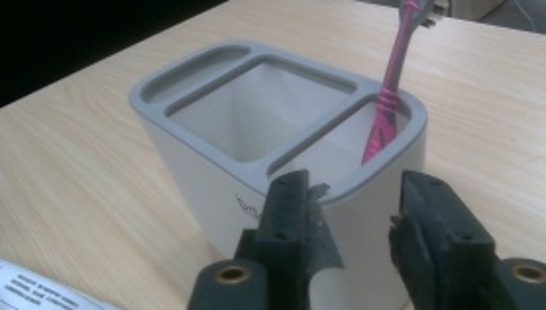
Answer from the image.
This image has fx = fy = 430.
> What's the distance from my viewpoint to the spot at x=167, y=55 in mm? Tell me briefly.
Looks like 546 mm.
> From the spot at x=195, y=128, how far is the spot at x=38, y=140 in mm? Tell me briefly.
I get 293 mm.
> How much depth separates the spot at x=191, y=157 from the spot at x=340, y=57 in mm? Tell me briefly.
Roughly 266 mm farther from the camera.
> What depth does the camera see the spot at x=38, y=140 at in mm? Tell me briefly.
452 mm.
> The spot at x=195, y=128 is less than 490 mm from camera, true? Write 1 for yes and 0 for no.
1
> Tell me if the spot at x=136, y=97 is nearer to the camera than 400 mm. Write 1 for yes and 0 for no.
1
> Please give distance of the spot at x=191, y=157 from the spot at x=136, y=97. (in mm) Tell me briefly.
Close to 59 mm.
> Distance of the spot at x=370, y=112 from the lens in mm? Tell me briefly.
That's 185 mm.
